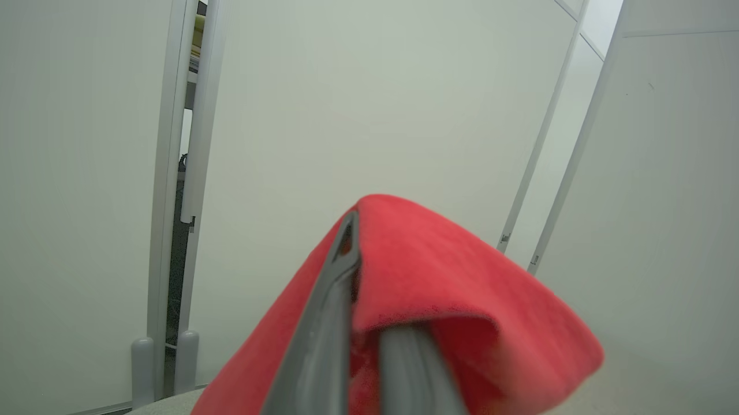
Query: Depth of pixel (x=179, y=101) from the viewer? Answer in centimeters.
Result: about 44.7 cm
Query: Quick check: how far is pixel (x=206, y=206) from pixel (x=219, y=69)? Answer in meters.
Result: about 0.240 m
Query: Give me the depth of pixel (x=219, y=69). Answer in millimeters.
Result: about 455 mm
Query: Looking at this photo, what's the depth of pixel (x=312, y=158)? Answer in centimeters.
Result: about 58.5 cm
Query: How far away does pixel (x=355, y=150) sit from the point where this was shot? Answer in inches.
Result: about 24.8 in
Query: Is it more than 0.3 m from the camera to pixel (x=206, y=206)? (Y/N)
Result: Y
